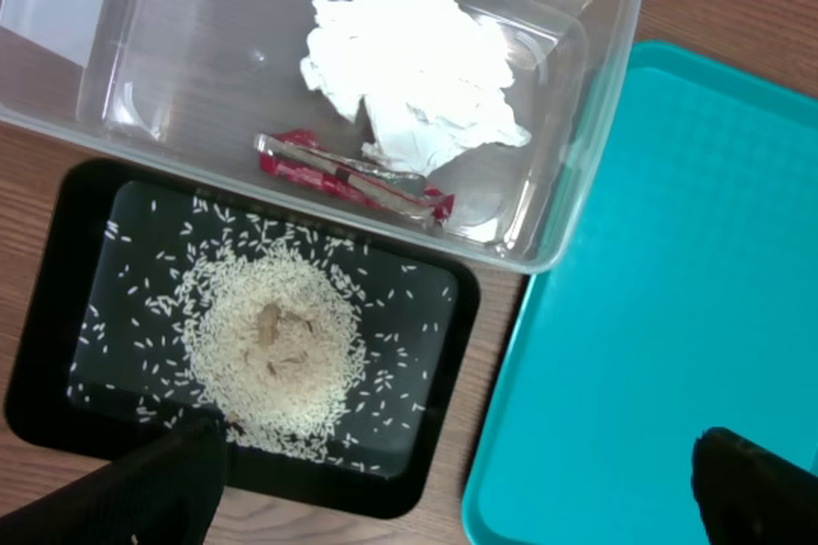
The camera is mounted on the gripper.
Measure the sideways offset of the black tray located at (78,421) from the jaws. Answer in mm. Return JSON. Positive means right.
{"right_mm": -270}
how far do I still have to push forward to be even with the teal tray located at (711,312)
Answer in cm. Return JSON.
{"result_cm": 27.0}
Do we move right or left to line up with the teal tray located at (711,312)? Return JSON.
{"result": "right"}
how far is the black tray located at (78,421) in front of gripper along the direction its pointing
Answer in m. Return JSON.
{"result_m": 0.190}
